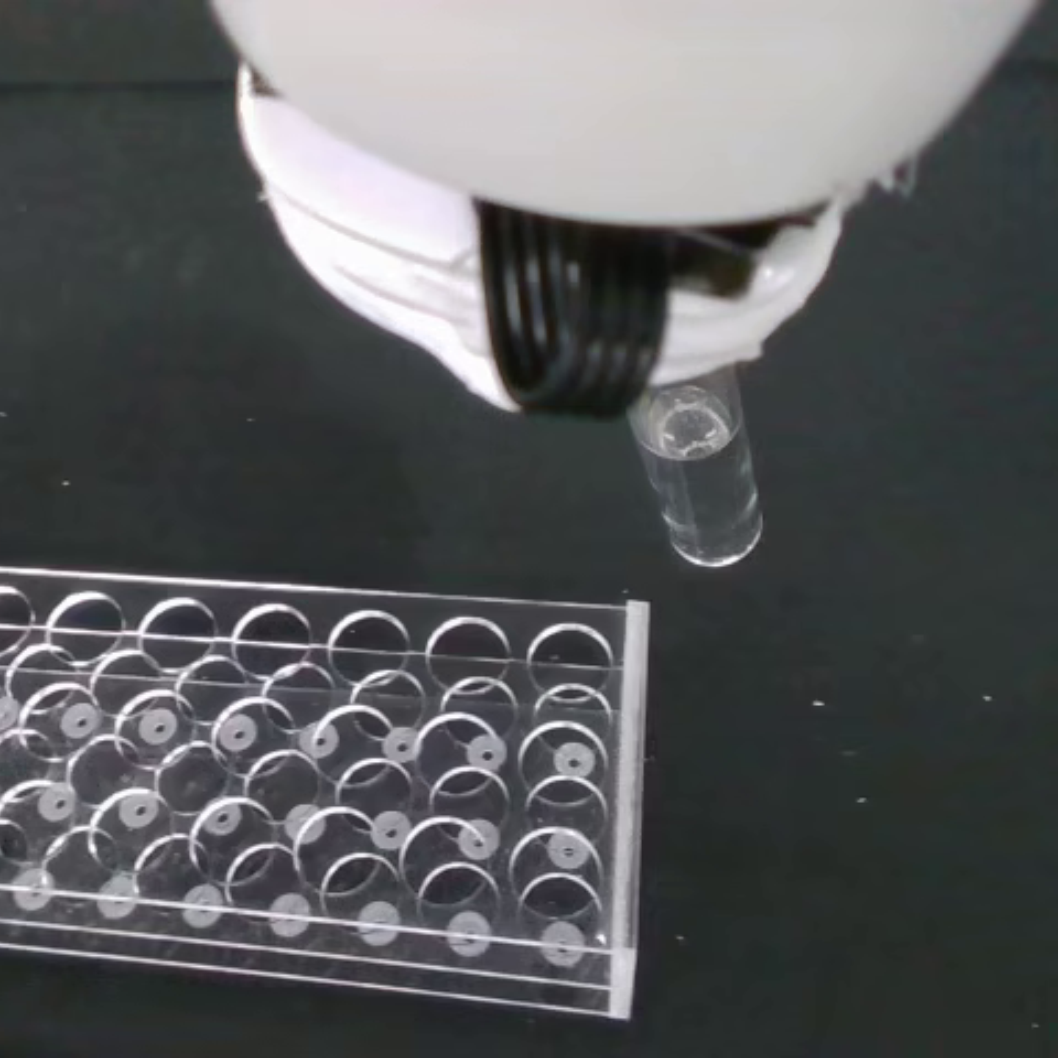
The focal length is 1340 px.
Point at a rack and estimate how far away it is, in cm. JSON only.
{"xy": [173, 781], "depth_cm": 38.4}
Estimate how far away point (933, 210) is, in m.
0.456
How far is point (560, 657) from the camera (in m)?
0.390
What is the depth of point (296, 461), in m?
0.436
